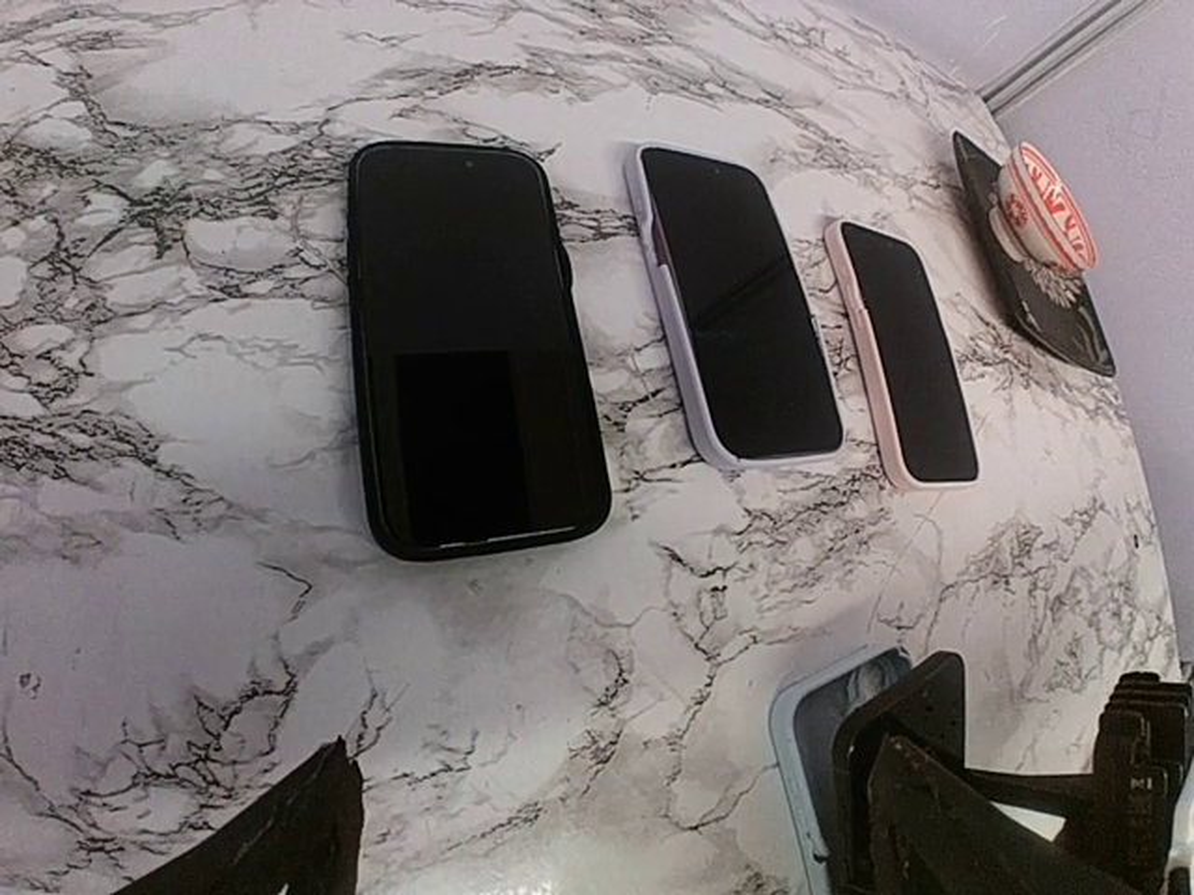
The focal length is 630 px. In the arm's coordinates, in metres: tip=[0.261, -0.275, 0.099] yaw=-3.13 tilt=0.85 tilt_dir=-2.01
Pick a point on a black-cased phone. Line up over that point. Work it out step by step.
Black-cased phone: pixel (482, 457)
Going straight down, the gripper lands at: (478, 729)
Error right in the picture ≈ -0.003 m
Error up in the picture ≈ 0.081 m
Picture right, in the arm's axes = (cos(yaw), sin(yaw)) = (cos(-3.13), sin(-3.13)) = (-1.000, -0.012)
Picture up, in the arm's axes = (-sin(yaw), cos(yaw)) = (0.012, -1.000)
Move = error right × picture right + error up × picture up = -0.003 × (-1.000, -0.012) + 0.081 × (0.012, -1.000) = (0.004, -0.081) m
New position = tip + move = (0.261, -0.275) + (0.004, -0.081) = (0.265, -0.356) m
Length of the move = √(0.004² + (-0.081)²) = 0.081 m
Lined up to begin with (within 0.02 m)? 0.081 ≥ 0.02, so no
